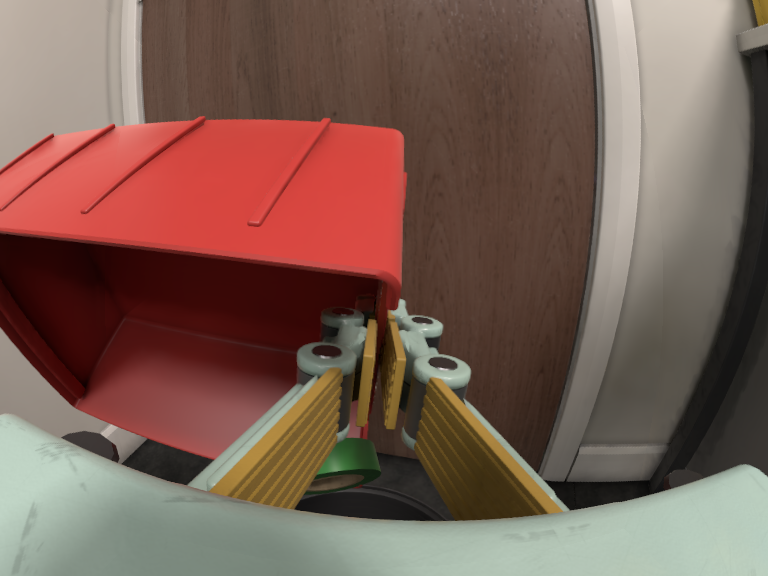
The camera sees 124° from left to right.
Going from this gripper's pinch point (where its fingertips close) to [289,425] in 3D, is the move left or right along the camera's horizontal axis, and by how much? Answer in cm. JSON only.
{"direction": "left", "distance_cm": 1.9}

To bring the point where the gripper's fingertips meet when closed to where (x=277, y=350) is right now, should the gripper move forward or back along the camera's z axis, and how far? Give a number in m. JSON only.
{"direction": "forward", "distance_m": 0.089}

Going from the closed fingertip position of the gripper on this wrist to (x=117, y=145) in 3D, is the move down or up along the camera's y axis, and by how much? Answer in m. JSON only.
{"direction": "up", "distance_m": 0.096}

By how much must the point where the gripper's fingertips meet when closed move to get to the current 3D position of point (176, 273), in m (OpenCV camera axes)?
(-0.154, -0.036, 0.039)

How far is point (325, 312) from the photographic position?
167 millimetres

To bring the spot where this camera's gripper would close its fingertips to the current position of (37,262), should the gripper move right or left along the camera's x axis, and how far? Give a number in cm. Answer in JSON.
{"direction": "left", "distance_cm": 24.9}

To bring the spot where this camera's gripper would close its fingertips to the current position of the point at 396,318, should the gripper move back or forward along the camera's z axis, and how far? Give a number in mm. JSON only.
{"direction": "back", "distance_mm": 20}

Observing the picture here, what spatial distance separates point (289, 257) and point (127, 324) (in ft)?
1.011

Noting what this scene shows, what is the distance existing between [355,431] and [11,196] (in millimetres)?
260

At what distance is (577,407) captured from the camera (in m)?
0.501

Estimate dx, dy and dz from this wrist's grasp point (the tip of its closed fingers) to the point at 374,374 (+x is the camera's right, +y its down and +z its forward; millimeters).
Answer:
(-2, 24, 1)

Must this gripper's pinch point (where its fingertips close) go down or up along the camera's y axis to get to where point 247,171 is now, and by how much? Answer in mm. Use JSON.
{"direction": "up", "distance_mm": 65}

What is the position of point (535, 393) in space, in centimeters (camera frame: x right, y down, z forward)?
(24.9, 17.4, 53.2)

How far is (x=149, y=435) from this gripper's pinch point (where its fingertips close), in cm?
19.9

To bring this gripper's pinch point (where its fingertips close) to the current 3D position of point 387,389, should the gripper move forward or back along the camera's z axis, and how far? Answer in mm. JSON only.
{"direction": "back", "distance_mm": 61}

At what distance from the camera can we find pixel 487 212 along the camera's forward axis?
44.9 centimetres

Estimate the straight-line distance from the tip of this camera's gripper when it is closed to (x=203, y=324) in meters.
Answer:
0.172

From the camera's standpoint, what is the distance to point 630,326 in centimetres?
43.9

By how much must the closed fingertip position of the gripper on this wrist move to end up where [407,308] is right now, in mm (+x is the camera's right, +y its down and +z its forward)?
(39, 6, 342)

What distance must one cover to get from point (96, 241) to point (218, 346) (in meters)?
0.222
